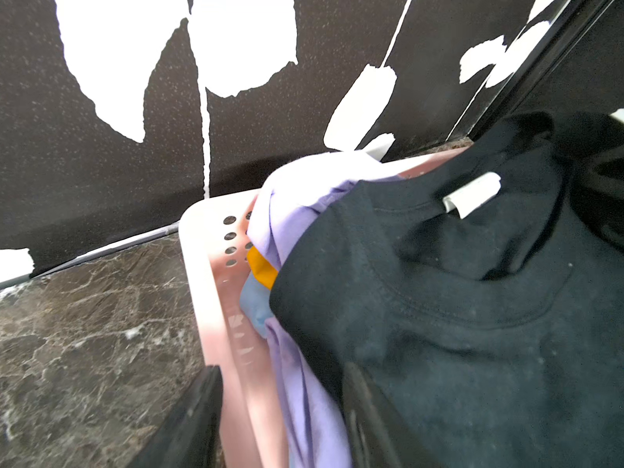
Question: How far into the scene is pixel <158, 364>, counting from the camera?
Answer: Looks like 16.7 cm.

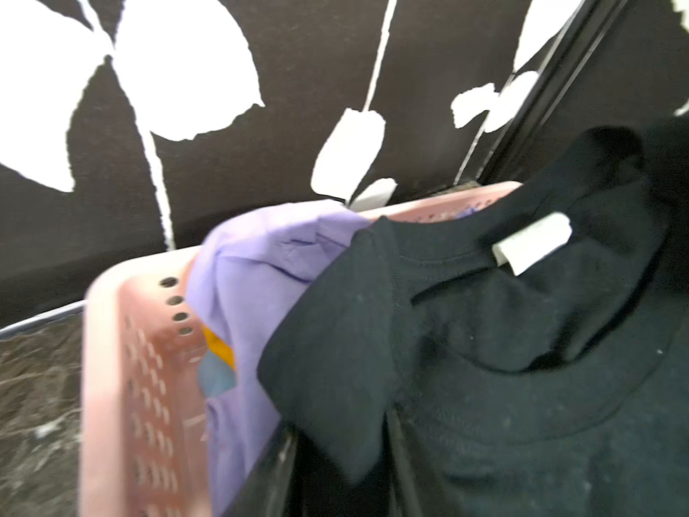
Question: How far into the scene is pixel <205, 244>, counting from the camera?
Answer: Looks like 15.4 cm.

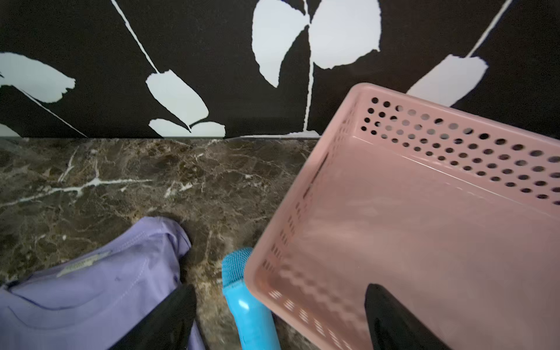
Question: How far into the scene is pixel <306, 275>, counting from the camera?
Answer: Looks like 22.5 cm.

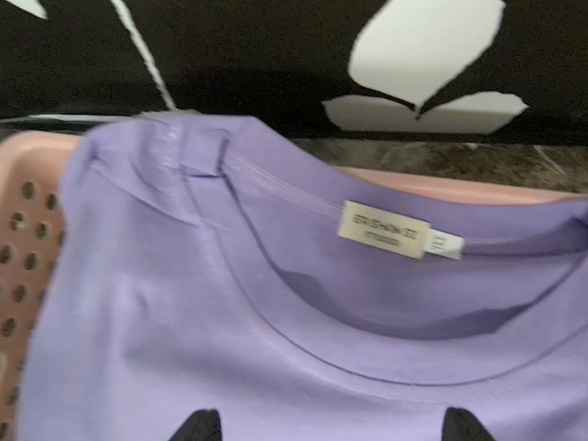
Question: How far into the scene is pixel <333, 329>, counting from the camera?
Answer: Looks like 16.3 cm.

